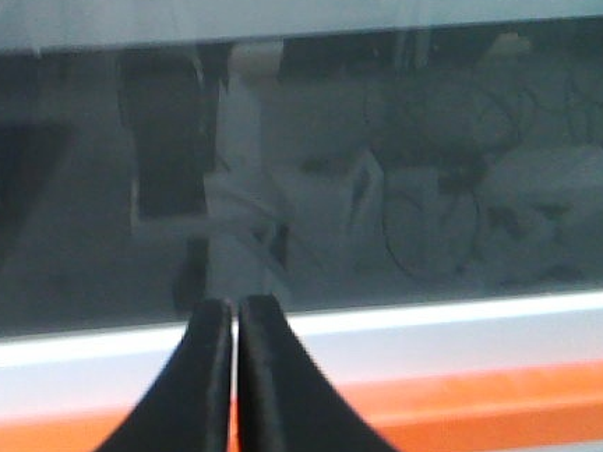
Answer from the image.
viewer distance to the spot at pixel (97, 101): 790 millimetres
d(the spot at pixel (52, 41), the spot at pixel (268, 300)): 917 millimetres
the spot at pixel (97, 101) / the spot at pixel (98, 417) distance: 560 millimetres
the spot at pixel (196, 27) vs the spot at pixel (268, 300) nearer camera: the spot at pixel (268, 300)
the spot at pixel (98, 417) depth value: 304 millimetres
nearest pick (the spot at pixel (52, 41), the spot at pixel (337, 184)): the spot at pixel (337, 184)
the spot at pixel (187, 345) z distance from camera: 96 millimetres
